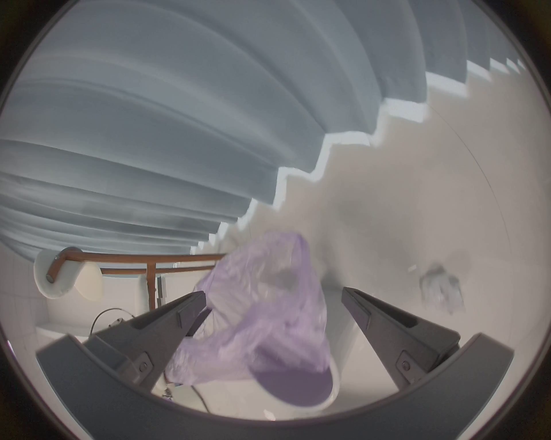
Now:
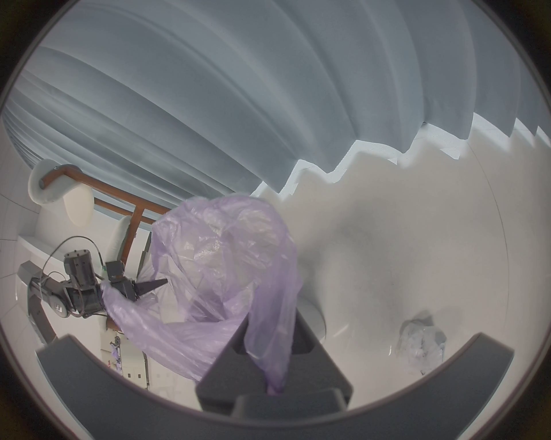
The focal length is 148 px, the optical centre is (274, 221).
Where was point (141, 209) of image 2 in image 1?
[153, 265]
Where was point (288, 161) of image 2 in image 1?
[271, 173]
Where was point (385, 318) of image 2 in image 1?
[403, 281]
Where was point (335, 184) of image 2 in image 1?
[321, 180]
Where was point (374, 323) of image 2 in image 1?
[396, 288]
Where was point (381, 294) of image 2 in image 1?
[392, 262]
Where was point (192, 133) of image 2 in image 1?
[174, 178]
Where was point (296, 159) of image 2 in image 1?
[276, 169]
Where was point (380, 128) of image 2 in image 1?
[345, 119]
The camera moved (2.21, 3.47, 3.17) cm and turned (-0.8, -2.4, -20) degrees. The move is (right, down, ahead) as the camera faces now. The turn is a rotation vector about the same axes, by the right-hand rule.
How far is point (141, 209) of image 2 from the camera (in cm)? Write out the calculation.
In image 1: (153, 265)
Lens distortion: too large to triangulate
Depth by eye ≈ 36.3 cm
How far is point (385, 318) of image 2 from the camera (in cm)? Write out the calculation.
In image 1: (403, 281)
Lens distortion: too large to triangulate
Depth by eye ≈ 22.5 cm
